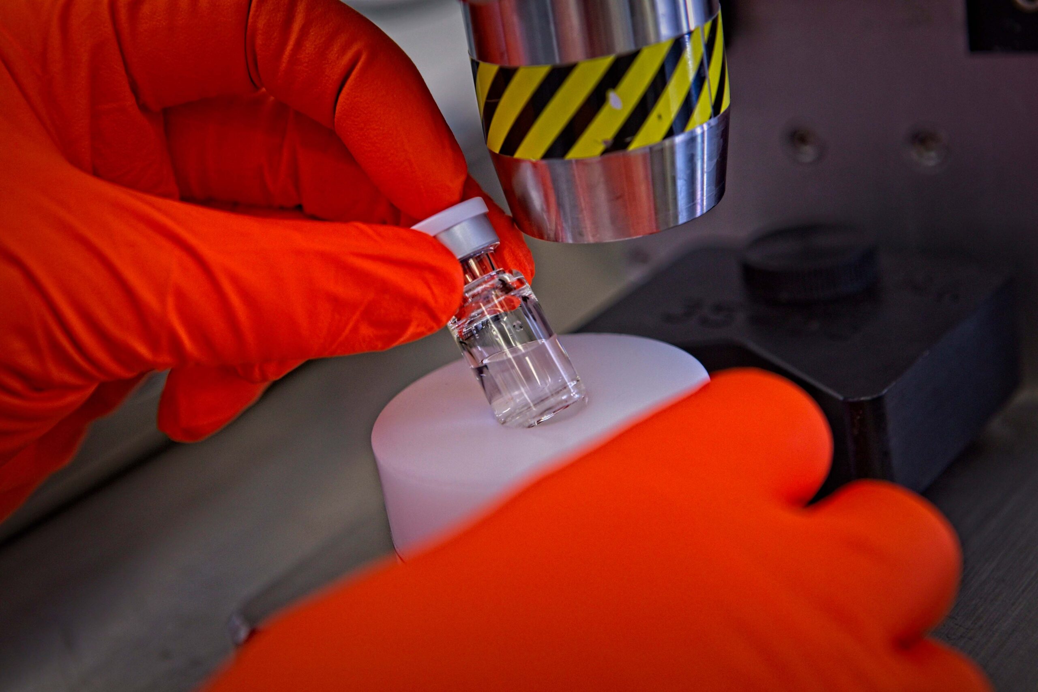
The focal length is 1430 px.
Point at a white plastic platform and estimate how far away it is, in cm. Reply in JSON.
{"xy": [493, 455], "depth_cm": 23.5}
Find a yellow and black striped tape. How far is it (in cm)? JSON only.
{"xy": [605, 99], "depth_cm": 21.7}
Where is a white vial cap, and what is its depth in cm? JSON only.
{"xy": [462, 228], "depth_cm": 24.5}
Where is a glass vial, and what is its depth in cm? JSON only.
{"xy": [503, 327], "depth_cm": 25.9}
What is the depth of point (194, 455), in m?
0.34
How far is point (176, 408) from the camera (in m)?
0.28
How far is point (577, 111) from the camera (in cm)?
21.9
